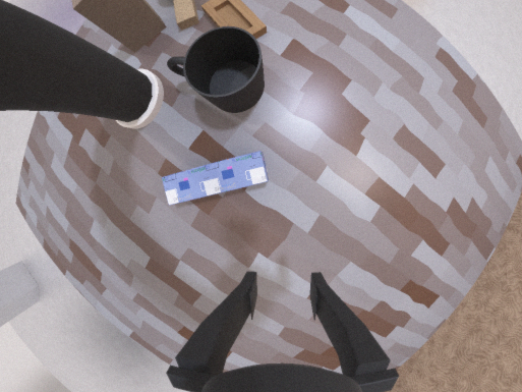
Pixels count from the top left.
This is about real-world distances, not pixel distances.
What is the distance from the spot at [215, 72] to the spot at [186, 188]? Approximately 16.0 cm
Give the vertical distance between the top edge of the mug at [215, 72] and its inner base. Approximately 8.2 cm
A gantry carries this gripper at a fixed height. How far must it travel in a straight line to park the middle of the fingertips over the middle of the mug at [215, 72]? Approximately 20.1 cm
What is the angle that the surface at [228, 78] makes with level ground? Approximately 0°
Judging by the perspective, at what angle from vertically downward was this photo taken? Approximately 10°
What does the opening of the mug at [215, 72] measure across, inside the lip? Approximately 7.7 cm
